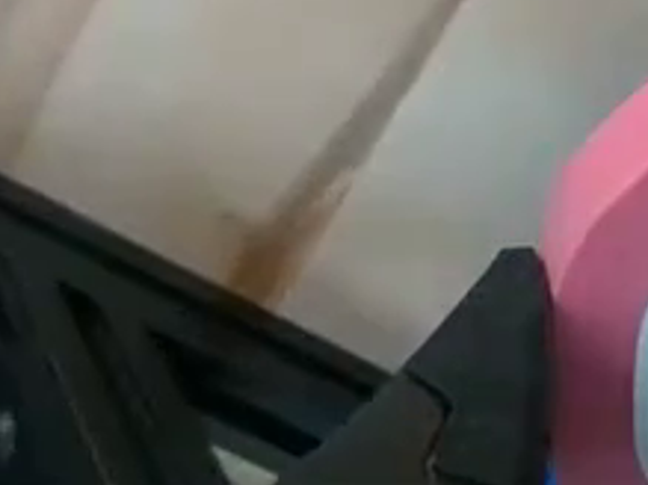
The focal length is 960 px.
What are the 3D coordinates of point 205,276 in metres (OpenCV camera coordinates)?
(-0.024, 0.007, 0.211)

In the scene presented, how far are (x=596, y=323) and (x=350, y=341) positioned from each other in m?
0.127

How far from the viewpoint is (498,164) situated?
0.186 metres

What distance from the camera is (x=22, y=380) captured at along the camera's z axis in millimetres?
173

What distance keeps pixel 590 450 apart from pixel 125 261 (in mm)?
127

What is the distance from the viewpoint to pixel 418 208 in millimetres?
194

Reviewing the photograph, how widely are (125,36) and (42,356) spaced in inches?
2.35

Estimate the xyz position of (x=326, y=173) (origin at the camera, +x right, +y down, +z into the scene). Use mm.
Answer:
(1, -14, 194)

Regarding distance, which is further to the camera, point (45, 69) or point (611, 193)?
point (45, 69)

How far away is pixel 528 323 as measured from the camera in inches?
3.26

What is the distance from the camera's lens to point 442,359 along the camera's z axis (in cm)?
7.7

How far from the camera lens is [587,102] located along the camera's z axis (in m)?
0.176

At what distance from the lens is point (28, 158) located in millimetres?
205

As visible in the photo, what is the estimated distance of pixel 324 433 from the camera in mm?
203

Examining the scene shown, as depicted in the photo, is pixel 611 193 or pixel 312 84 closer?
pixel 611 193

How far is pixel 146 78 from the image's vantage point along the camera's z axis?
19.1 centimetres

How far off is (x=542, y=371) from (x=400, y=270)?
12.1 cm

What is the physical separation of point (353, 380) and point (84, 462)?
0.063 meters

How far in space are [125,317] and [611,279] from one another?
12.1cm

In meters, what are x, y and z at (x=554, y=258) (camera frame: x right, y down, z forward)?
(0.022, 0.002, 0.091)
